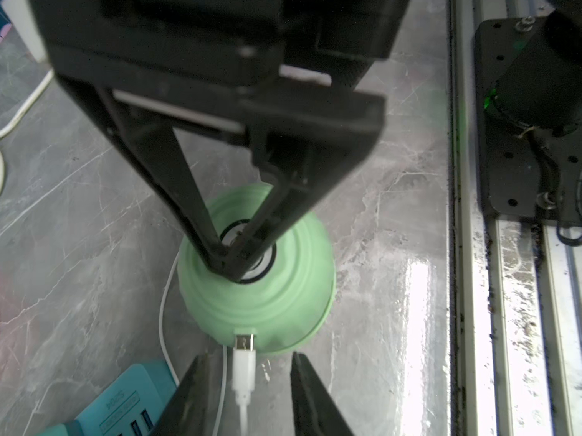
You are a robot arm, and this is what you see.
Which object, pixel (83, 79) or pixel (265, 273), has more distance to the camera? pixel (265, 273)
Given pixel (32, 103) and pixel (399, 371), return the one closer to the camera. pixel (399, 371)
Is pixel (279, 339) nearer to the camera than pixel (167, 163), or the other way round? pixel (167, 163)
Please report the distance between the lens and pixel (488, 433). 18.1 cm
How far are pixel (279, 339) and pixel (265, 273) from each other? 3.0 cm
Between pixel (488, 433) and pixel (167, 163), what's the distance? 24.1 cm
